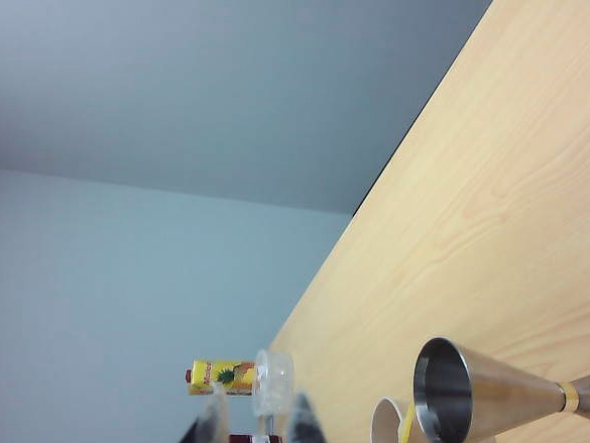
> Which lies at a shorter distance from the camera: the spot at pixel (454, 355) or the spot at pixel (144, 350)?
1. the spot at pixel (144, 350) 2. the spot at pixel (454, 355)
2
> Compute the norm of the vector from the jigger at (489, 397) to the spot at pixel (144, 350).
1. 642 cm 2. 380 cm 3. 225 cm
3
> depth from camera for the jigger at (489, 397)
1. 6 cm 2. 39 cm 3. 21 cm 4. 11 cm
3
